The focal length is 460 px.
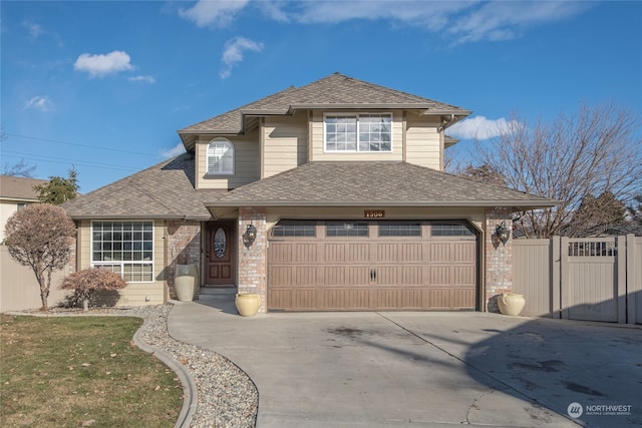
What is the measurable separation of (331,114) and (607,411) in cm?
1026

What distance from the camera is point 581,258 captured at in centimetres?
1087

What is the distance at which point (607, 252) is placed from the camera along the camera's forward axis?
1069 cm

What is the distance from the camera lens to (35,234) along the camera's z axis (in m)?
12.2

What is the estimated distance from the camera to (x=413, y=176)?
1266 cm

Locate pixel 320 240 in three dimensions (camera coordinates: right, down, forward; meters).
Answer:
(-0.01, 0.67, 11.79)

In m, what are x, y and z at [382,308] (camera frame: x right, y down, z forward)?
(1.60, 2.44, 11.90)

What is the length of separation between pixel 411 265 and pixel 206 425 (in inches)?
314

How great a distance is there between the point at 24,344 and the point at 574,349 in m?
9.80

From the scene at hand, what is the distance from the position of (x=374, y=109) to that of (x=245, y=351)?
27.0 feet

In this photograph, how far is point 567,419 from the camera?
4.90 metres

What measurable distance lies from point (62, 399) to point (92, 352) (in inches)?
93.4

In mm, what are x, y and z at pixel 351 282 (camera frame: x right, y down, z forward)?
(787, 1754, 11820)

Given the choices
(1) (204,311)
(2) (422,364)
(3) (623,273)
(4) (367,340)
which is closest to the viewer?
(2) (422,364)

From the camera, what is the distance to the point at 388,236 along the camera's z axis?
1192 cm

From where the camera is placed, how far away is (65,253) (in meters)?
13.1

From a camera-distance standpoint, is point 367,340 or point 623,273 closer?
point 367,340

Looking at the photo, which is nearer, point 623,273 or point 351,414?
point 351,414

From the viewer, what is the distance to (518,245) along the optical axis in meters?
11.8

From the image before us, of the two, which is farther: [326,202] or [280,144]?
[280,144]

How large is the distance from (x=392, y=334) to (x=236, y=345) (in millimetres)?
3092

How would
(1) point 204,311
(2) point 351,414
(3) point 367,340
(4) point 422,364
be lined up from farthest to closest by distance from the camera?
(1) point 204,311 → (3) point 367,340 → (4) point 422,364 → (2) point 351,414

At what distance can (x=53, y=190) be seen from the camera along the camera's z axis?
23.0m
